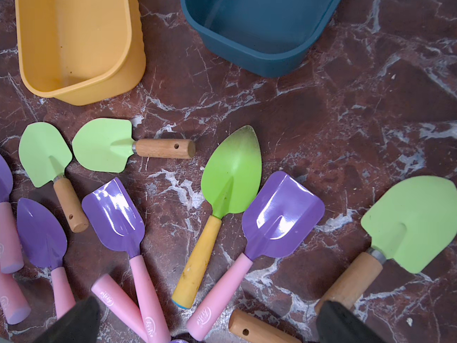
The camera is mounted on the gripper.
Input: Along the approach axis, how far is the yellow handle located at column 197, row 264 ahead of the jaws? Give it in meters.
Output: 0.140 m
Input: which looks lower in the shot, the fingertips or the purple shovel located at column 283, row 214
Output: The fingertips
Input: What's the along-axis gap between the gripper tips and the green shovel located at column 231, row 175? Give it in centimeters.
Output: 20.8 cm
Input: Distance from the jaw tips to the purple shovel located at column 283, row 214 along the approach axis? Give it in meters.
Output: 0.165 m
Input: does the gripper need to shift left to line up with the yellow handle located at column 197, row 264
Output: Yes
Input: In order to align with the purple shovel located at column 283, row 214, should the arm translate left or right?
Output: Right
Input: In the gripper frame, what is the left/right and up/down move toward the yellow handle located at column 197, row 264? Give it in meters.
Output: Left by 0.013 m, then down by 0.120 m
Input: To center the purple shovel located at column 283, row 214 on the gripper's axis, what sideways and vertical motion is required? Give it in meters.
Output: Right by 0.087 m, then down by 0.072 m
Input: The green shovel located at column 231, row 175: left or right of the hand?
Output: Right
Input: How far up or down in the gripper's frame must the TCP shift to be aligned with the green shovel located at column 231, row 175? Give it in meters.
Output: Down by 0.046 m
